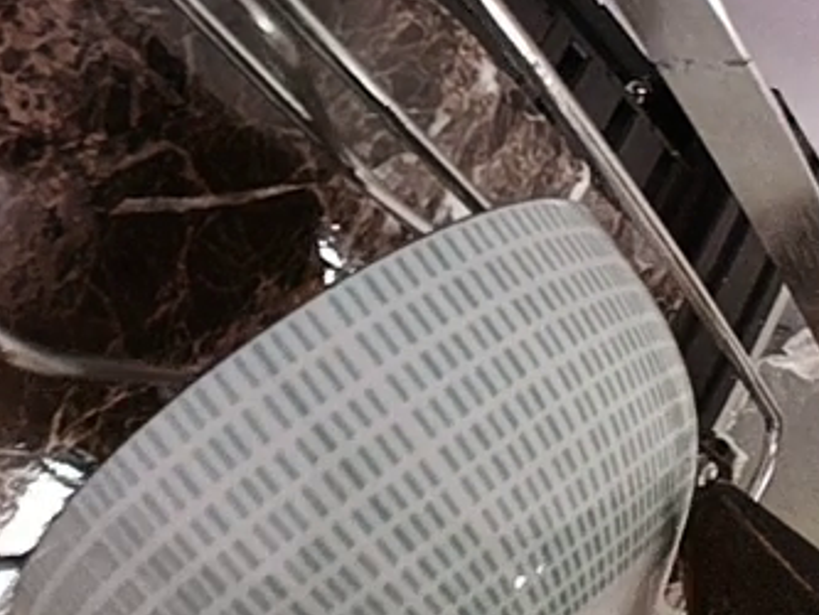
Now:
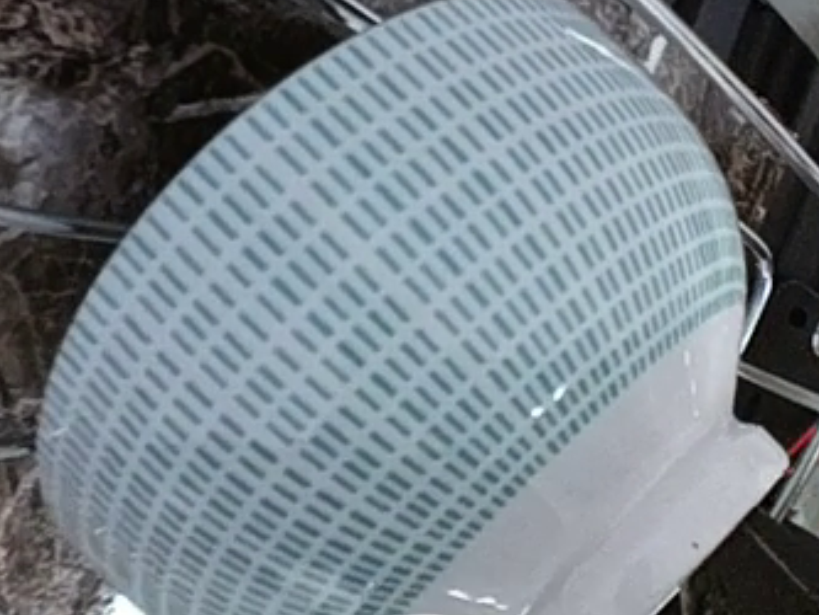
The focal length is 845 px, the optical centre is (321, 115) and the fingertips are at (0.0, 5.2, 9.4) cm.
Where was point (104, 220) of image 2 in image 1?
[37, 306]
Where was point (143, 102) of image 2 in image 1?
[91, 190]
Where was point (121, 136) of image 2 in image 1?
[65, 221]
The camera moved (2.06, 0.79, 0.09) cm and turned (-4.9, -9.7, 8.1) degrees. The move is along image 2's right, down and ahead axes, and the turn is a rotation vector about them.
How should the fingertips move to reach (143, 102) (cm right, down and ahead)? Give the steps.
In image 1: (91, 190)
Lens distortion: small
With the camera's turn undone = (91, 190) rotated by (4.9, 9.7, -8.1) degrees = (247, 137)
Shift in x = 247 - 143 = 104 px
Pixels from centre = 247 - 321 = -74 px
Depth = (focal length * move right - pixels from centre * move ahead) / shift = (845 * 2.06 - (-74) * 0.09) / 104 = (1740.7 - (-6.66)) / 104 = 1747.36 / 104 = 16.8 cm
Right of the camera = (x - centre x) * depth / focal length = (143 - 321) * 16.8 / 845 = -3.5 cm
Down from the camera = (y - centre y) * depth / focal length = (102 - 115) * 16.8 / 845 = -0.3 cm
Offset = (right, down, depth) - fingertips = (-3.5, -0.3, 16.8) - (0.0, 5.2, 9.4) = (-3.5, -5.5, 7.4) cm
Between the fingers? no
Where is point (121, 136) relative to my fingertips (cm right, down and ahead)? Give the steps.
In image 1: (65, 221)
Lens distortion: small
With the camera's turn undone = (65, 221) rotated by (4.9, 9.7, -8.1) degrees = (228, 170)
Shift in x = 228 - 121 = 107 px
Pixels from centre = 228 - 321 = -93 px
Depth = (focal length * move right - pixels from centre * move ahead) / shift = (845 * 2.06 - (-93) * 0.09) / 107 = (1740.7 - (-8.37)) / 107 = 1749.07 / 107 = 16.3 cm
Right of the camera = (x - centre x) * depth / focal length = (121 - 321) * 16.3 / 845 = -3.9 cm
Down from the camera = (y - centre y) * depth / focal length = (136 - 115) * 16.3 / 845 = 0.4 cm
Offset = (right, down, depth) - fingertips = (-3.9, 0.4, 16.3) - (0.0, 5.2, 9.4) = (-3.9, -4.8, 6.9) cm
Between the fingers? no
